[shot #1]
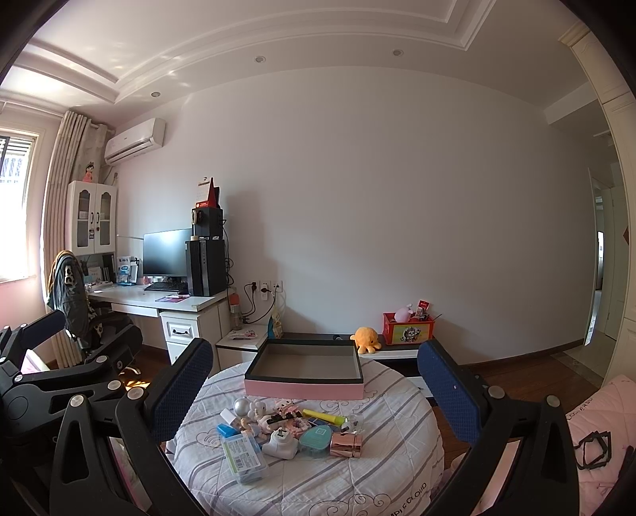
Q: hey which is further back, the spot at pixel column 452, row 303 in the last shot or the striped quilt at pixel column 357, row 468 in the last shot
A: the spot at pixel column 452, row 303 in the last shot
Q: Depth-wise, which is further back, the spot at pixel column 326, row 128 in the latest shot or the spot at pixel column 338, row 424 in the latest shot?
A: the spot at pixel column 326, row 128 in the latest shot
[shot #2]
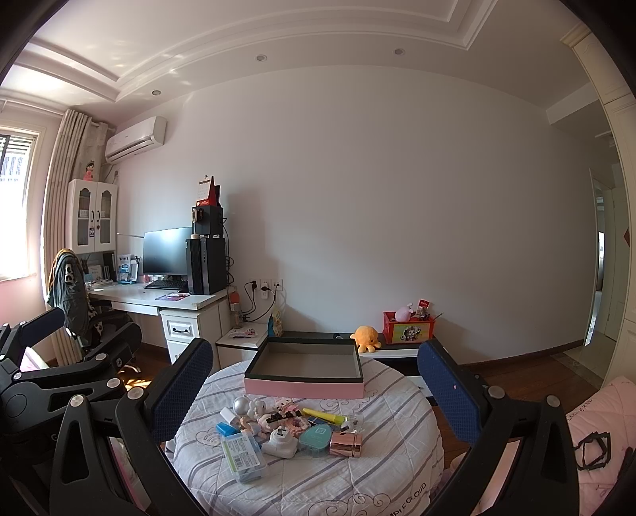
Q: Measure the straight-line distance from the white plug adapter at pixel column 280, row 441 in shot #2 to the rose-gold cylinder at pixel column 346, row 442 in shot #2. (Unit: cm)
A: 11.0 centimeters
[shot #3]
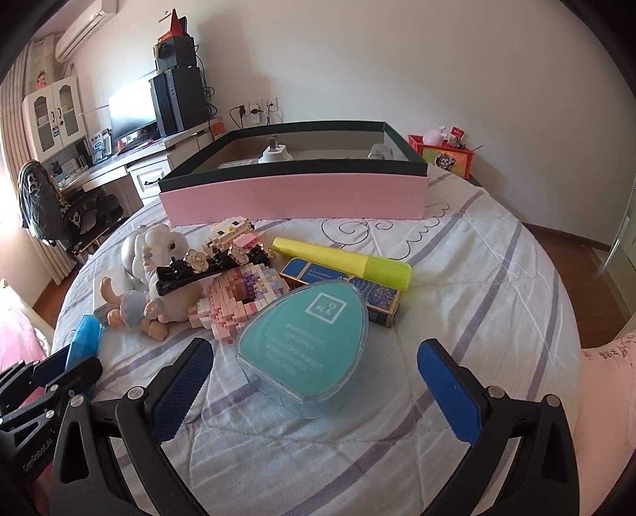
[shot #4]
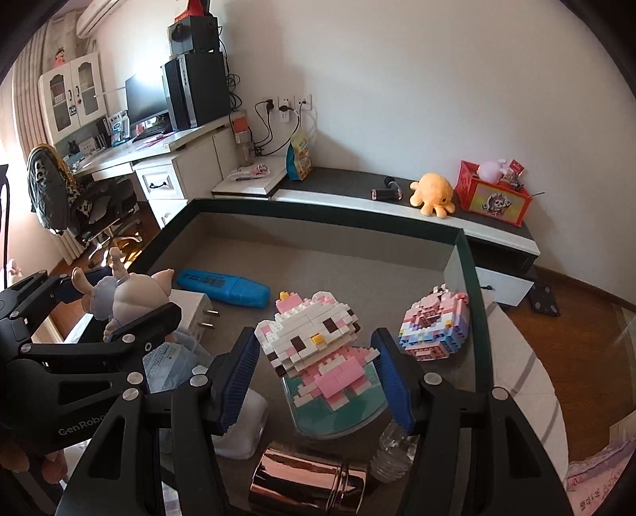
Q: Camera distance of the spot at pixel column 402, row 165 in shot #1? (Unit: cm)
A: 159.8 centimeters
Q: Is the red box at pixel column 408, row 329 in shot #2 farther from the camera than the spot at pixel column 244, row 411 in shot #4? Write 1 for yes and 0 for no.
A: 1
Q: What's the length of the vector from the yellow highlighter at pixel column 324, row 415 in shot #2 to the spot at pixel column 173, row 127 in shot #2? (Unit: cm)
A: 252.2 centimeters
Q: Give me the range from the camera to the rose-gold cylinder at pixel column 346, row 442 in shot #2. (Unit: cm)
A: 33.4 centimeters
